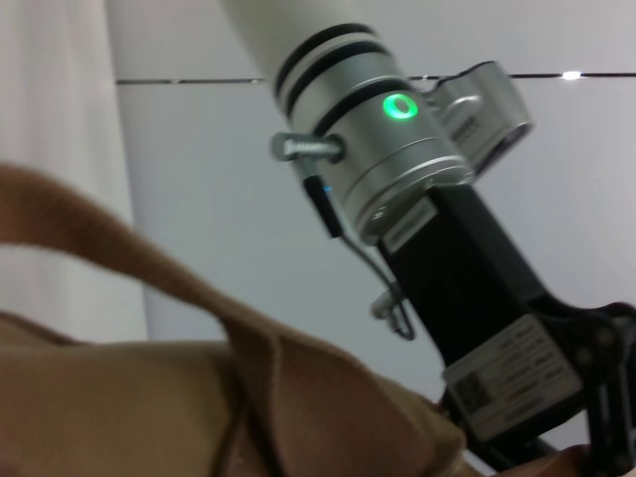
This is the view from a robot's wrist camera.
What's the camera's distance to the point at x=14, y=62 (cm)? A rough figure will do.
43 centimeters, roughly.
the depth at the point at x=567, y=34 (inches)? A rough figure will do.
Around 26 inches.
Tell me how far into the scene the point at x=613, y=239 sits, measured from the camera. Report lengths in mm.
722 millimeters, roughly.
